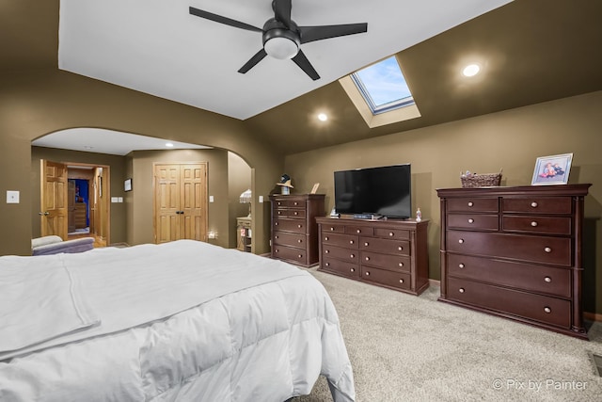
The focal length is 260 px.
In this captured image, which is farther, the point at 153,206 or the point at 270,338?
the point at 153,206

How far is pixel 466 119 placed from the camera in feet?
10.7

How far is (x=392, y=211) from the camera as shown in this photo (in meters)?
3.53

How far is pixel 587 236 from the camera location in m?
2.53

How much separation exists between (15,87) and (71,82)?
469mm

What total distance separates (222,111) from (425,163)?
322 cm

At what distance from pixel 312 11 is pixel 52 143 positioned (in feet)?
20.9

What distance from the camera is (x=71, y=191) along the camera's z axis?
9.71 meters

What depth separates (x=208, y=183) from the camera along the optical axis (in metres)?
5.95

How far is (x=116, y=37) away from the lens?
2.32 meters

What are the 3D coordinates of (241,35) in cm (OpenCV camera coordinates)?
(-54, -151, 233)

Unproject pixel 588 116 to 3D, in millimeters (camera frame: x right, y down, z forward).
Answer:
(2827, -833, 2523)

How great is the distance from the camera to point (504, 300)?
2.52 metres

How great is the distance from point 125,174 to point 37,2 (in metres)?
5.69

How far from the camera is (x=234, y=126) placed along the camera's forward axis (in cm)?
450

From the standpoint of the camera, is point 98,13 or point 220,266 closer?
point 220,266

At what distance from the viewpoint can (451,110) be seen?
10.6 ft

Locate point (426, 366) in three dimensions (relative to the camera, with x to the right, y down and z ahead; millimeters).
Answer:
(885, 1167, 1808)

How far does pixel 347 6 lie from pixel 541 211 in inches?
97.2

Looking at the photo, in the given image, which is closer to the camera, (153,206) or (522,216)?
(522,216)

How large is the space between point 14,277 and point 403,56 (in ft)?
11.8

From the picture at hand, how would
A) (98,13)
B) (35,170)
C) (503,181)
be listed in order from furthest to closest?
(35,170)
(503,181)
(98,13)

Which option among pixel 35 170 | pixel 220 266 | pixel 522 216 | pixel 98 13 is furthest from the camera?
pixel 35 170
